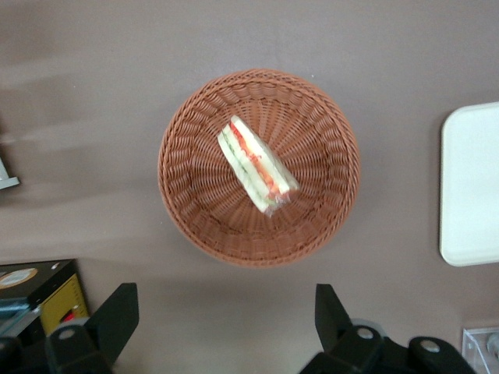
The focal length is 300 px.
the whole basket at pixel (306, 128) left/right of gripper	Right
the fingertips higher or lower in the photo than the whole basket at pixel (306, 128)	Lower
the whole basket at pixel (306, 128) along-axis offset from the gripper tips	31.8 centimeters
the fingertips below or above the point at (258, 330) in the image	Above
